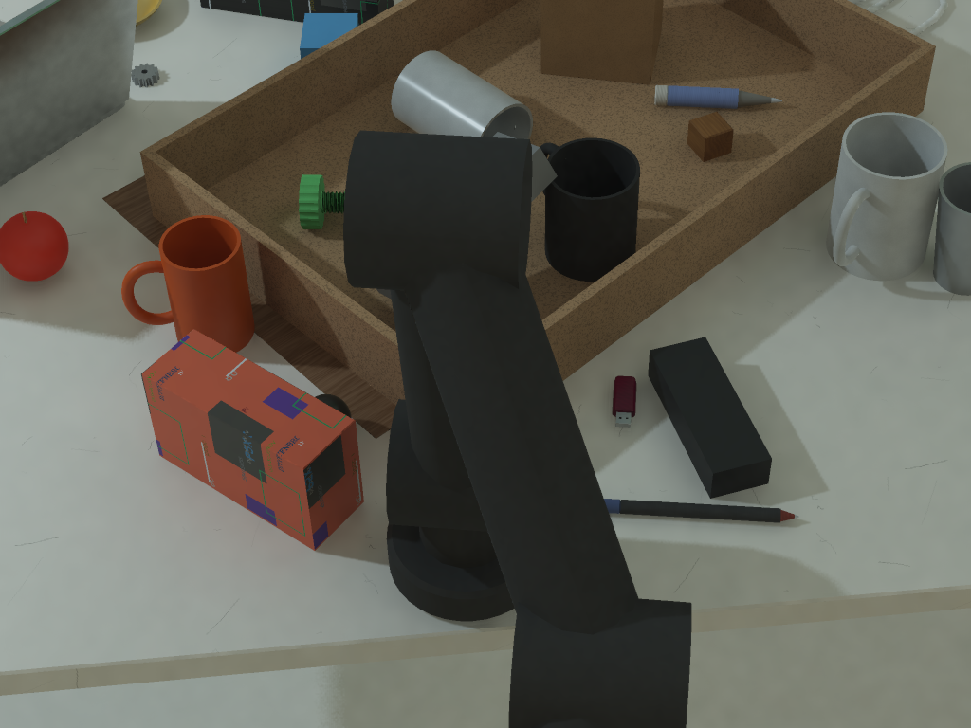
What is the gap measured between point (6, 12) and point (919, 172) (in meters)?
0.92

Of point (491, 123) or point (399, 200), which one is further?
point (491, 123)

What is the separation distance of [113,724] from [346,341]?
993 mm

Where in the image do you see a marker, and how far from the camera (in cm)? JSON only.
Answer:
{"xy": [708, 97], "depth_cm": 170.8}

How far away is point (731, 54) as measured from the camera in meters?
1.78

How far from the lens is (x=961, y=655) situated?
2329 mm

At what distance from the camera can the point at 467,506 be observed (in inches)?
49.36

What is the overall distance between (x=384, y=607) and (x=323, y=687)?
1.01 metres

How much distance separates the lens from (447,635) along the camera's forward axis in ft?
4.35

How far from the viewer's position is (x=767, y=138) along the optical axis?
5.543 feet

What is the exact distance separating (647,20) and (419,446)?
630mm

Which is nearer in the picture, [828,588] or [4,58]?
[828,588]

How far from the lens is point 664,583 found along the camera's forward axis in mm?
1350

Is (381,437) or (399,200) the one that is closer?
(399,200)

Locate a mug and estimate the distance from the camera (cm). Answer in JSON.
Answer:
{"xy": [591, 222], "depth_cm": 151.4}

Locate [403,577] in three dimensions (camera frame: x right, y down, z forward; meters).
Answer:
(-0.059, 0.155, 1.324)

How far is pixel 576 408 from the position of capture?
57.91 inches

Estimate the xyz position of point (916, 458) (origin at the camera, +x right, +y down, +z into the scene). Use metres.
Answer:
(0.337, 0.074, 1.428)

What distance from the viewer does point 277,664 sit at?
1.33 meters
